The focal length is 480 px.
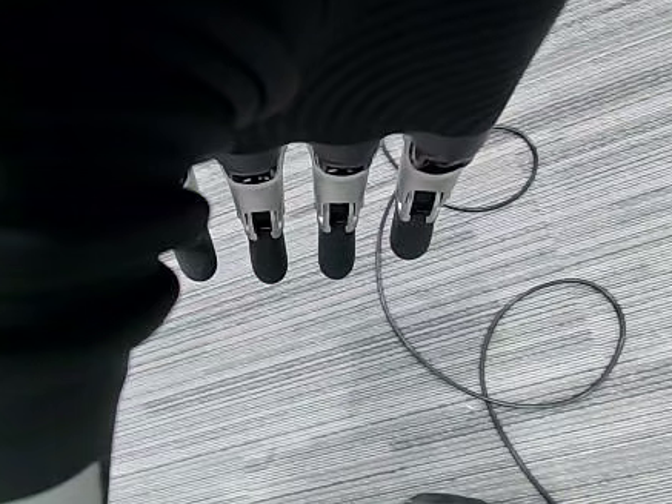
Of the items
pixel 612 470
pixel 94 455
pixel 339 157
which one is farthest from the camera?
pixel 612 470

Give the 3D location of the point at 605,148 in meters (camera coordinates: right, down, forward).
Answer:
(0.331, -0.125, 0.655)

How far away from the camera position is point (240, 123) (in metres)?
0.06

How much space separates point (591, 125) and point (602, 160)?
0.05m

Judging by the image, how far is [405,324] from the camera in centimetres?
62.8

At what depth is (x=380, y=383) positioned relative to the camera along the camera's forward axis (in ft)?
1.99

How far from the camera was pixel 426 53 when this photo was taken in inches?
2.93

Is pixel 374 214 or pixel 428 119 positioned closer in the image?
pixel 428 119

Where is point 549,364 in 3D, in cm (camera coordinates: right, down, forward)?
(25.2, 13.5, 58.7)

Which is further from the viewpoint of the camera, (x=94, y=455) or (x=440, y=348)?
(x=440, y=348)

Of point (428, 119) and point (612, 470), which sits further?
point (612, 470)

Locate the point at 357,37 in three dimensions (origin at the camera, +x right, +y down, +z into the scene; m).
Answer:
(0.003, -0.028, 0.069)

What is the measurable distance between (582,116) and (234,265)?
0.49 meters

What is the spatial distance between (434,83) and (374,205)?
601 millimetres

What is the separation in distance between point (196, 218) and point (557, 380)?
607 millimetres

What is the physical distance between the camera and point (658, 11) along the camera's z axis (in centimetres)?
69.6

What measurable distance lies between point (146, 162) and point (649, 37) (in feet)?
2.62

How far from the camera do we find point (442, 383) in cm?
59.7

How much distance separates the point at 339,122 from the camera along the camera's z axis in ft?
0.29

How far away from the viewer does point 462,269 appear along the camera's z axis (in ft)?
2.10

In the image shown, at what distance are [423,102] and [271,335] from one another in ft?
1.94

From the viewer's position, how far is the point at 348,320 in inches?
25.18

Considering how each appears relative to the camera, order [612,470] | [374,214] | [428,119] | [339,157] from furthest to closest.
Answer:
[374,214] → [612,470] → [339,157] → [428,119]
